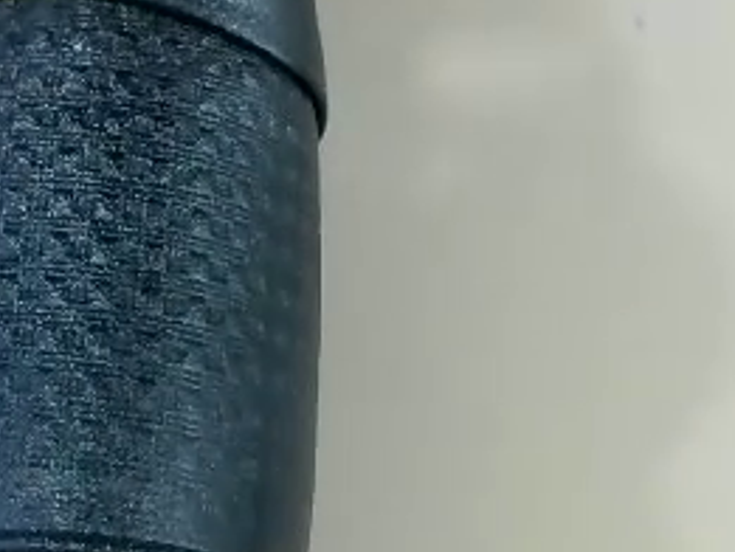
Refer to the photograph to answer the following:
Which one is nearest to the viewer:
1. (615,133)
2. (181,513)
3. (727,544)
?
(181,513)

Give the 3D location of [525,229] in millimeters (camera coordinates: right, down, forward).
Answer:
(29, -9, 188)

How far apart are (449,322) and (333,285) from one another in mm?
23

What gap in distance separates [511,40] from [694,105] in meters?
0.038

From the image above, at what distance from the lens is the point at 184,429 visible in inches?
4.51

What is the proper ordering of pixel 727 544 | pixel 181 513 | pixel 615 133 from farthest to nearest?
pixel 727 544, pixel 615 133, pixel 181 513

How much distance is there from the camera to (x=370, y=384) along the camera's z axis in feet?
0.620

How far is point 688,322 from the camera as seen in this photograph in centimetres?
19.6

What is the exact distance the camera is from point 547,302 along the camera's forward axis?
7.53 inches

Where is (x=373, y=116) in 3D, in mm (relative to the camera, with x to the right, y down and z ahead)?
(1, -28, 180)

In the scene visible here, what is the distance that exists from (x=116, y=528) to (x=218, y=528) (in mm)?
12

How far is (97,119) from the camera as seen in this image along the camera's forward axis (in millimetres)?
116

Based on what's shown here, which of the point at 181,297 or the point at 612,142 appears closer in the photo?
the point at 181,297

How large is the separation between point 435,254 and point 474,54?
0.037 metres

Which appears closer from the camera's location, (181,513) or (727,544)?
(181,513)

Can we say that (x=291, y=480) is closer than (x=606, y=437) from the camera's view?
Yes

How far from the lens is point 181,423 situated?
0.377ft

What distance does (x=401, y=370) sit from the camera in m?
0.189

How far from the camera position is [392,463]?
0.193 meters

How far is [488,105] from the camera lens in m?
0.183

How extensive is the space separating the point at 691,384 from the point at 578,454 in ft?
0.090

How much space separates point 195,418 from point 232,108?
0.038m

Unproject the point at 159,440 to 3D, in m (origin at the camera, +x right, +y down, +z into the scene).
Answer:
(-0.024, 0.018, 0.113)
